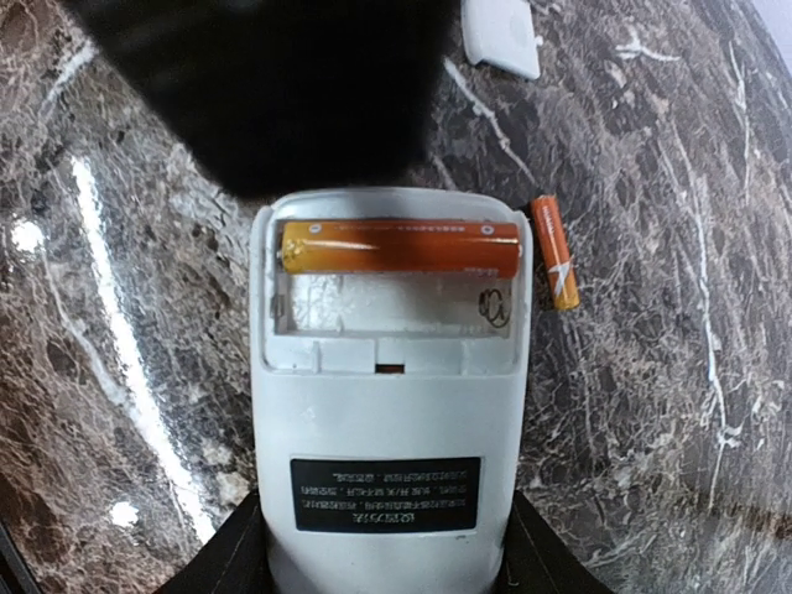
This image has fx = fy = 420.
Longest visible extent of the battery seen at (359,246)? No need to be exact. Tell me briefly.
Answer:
The length of the battery seen at (359,246) is about 4 centimetres.
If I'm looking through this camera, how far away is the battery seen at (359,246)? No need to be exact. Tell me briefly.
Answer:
Relative to the camera, the battery seen at (359,246) sits at a depth of 8 centimetres.
